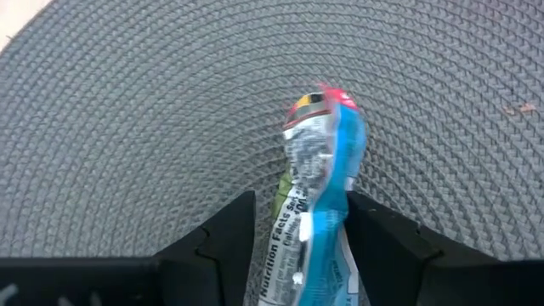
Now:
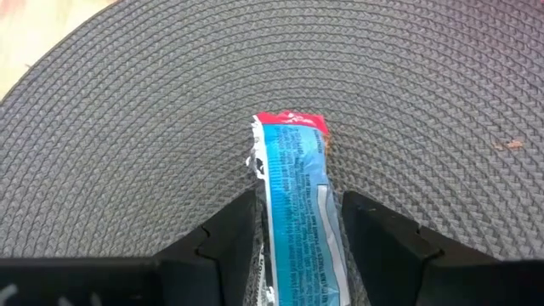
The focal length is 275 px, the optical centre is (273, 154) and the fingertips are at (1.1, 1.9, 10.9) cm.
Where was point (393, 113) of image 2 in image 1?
[397, 78]
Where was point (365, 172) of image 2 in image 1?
[367, 141]
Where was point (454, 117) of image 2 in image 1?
[462, 81]
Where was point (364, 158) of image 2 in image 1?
[366, 126]
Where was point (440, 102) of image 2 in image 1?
[448, 65]
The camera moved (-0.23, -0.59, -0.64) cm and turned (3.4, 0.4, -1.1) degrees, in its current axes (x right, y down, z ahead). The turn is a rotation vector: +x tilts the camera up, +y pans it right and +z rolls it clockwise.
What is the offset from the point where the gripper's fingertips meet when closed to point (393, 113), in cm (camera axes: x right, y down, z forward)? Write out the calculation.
Match in image 1: (397, 78)
Lens distortion: small
Corrected for the turn = (397, 78) rotated by (-3.4, -0.4, 1.1) degrees = (394, 98)
Parallax in y = 98 - 113 = -15 px
Pixels from centre = 98 - 154 = -56 px
Depth = (focal length × move down - pixels from centre × move ahead) / parallax = (275 × (-0.59) - (-56) × (-0.64)) / (-15) = (-162.25 - 35.84) / (-15) = -198.09 / (-15) = 13.2 cm
Right of the camera = (x - centre x) × depth / focal length = (393 - 273) × 13.2 / 275 = 5.8 cm
Down from the camera = (y - centre y) × depth / focal length = (113 - 154) × 13.2 / 275 = -2.0 cm
From the fingertips = (right, down, depth) - fingertips = (5.8, -2.0, 13.2) - (1.1, 1.9, 10.9) = (4.7, -3.9, 2.3) cm
If I closed now, would that point be between the fingertips? no
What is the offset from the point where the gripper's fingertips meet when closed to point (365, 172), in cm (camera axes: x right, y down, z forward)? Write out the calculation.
Match in image 1: (367, 141)
Lens distortion: small
Corrected for the turn = (367, 141) rotated by (-3.4, -0.4, 1.1) degrees = (365, 159)
Parallax in y = 159 - 172 = -13 px
Pixels from centre = 159 - 154 = 5 px
Depth = (focal length × move down - pixels from centre × move ahead) / parallax = (275 × (-0.59) - 5 × (-0.64)) / (-13) = (-162.25 - (-3.2)) / (-13) = -159.05 / (-13) = 12.2 cm
Right of the camera = (x - centre x) × depth / focal length = (365 - 273) × 12.2 / 275 = 4.1 cm
Down from the camera = (y - centre y) × depth / focal length = (172 - 154) × 12.2 / 275 = 0.8 cm
From the fingertips = (right, down, depth) - fingertips = (4.1, 0.8, 12.2) - (1.1, 1.9, 10.9) = (3.0, -1.1, 1.3) cm
If I closed now, would that point be between the fingertips? no
